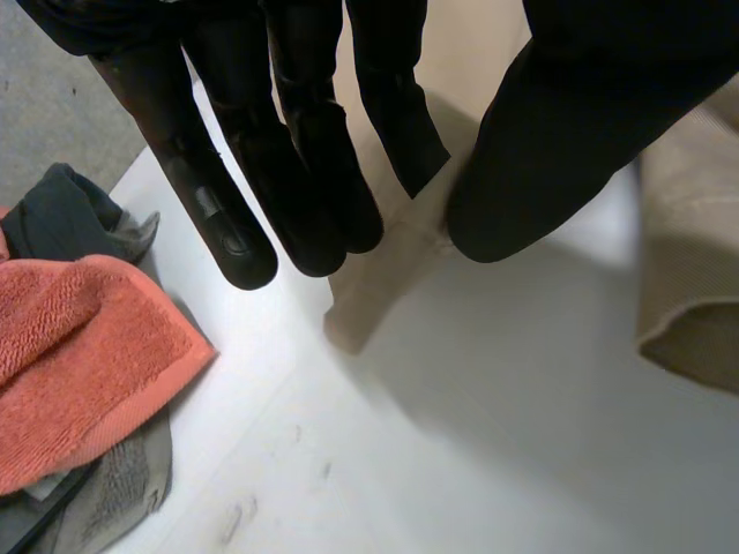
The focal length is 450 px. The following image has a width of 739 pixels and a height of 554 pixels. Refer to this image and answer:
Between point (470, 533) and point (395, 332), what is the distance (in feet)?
0.255

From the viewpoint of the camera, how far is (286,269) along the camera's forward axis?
25.7cm

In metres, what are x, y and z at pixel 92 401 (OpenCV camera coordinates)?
(-0.149, 0.065, 0.241)

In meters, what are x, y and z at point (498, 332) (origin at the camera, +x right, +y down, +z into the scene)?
(0.046, 0.019, 0.162)

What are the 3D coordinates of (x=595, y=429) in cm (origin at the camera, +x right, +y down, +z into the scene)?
(6.5, 4.3, 13.1)

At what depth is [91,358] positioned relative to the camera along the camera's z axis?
253 millimetres

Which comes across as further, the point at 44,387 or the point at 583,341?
the point at 44,387

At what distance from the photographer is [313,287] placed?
0.234m

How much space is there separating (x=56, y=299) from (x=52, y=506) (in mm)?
112

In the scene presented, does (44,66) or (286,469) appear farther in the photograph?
(44,66)

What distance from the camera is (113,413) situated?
0.238 m

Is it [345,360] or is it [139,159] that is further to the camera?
[139,159]

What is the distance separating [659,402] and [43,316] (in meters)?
0.302

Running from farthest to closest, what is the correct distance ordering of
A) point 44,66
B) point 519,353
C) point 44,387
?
point 44,66 → point 44,387 → point 519,353

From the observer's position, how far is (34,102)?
1.775 feet

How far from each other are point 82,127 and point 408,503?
2.078ft

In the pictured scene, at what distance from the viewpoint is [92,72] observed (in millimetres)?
559

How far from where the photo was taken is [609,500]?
121 millimetres

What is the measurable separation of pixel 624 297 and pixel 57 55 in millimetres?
659

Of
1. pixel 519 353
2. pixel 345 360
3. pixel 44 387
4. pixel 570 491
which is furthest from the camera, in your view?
pixel 44 387

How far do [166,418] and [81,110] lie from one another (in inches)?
19.73

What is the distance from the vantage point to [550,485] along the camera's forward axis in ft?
0.428

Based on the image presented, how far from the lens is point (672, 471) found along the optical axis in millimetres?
117
